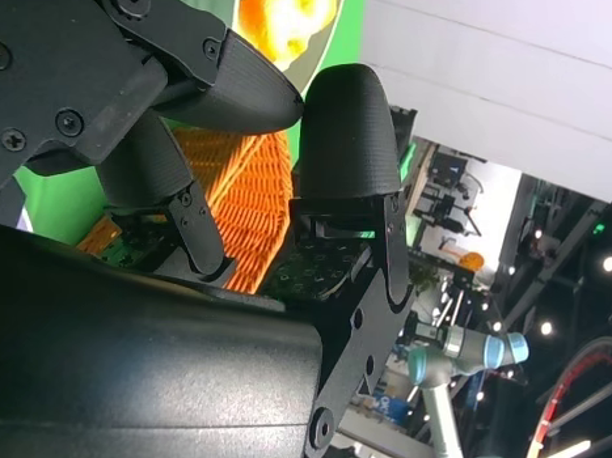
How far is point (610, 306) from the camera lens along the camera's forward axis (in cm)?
481.2

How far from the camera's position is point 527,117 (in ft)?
8.255

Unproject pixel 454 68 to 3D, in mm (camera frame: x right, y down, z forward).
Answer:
(739, -801, 2473)

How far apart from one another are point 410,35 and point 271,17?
2.356m

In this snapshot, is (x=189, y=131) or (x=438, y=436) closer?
(x=189, y=131)

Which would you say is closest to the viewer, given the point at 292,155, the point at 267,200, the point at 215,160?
the point at 215,160

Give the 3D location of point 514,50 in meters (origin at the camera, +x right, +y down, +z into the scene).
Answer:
(0.959, -0.824, 2.259)

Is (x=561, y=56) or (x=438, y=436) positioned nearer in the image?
(x=438, y=436)

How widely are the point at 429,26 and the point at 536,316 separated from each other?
13.277 ft

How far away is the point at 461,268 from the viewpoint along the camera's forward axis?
137.49 inches

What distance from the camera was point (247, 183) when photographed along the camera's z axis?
518 mm

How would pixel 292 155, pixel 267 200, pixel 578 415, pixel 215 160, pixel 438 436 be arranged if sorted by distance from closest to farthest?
pixel 215 160, pixel 267 200, pixel 292 155, pixel 438 436, pixel 578 415

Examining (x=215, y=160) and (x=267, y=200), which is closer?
(x=215, y=160)

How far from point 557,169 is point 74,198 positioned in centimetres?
281.4

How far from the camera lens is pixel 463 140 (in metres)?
2.830

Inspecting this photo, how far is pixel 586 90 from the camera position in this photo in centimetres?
226.8

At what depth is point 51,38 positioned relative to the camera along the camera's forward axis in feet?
0.215

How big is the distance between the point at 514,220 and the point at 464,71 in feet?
11.097

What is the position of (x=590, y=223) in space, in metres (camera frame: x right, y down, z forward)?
(2.967, -0.061, 5.150)

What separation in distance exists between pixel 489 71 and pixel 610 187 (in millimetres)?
956

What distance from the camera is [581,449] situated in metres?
4.353

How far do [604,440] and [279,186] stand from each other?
4702mm

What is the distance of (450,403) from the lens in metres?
1.580
